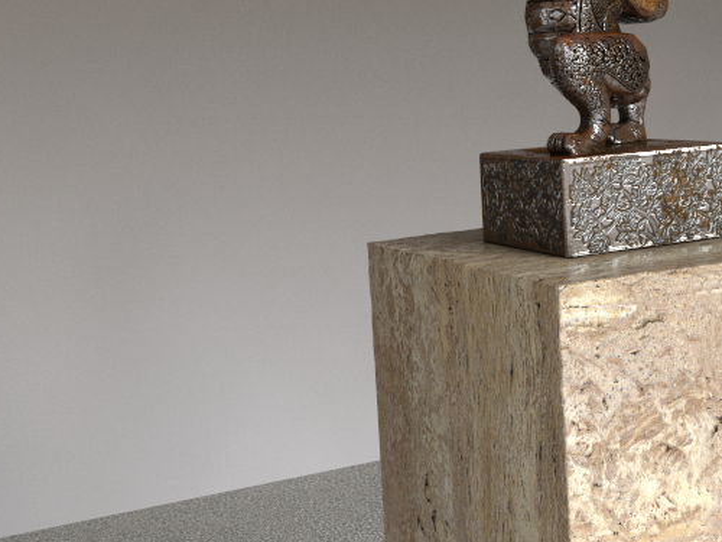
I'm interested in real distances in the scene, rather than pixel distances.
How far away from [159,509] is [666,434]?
72.9 inches

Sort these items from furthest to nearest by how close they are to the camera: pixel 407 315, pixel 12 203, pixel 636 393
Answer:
pixel 12 203 > pixel 407 315 > pixel 636 393

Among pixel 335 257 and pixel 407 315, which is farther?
pixel 335 257

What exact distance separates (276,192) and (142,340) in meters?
0.40

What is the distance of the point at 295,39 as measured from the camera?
8.55 feet

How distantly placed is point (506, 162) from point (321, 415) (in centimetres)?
180

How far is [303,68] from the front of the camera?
103 inches

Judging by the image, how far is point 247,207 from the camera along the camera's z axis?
261cm

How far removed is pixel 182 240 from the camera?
2.56m

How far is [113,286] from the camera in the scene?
251 cm

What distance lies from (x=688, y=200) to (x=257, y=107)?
1713mm

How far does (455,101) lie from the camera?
2.78m

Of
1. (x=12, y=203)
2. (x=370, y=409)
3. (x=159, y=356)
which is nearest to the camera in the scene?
(x=12, y=203)

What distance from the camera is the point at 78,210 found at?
2.47m

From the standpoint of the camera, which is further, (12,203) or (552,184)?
(12,203)

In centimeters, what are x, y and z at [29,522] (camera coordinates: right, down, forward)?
(-63, 48, 250)

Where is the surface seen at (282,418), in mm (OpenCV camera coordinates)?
(-162, 303, 2695)

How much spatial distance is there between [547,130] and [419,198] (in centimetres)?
36

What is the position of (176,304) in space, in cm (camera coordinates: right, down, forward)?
(-37, 6, 257)

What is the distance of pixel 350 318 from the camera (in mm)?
2732

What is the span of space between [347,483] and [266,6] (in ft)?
3.23

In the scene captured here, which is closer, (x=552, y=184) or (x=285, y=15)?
(x=552, y=184)

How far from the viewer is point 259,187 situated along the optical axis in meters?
2.61
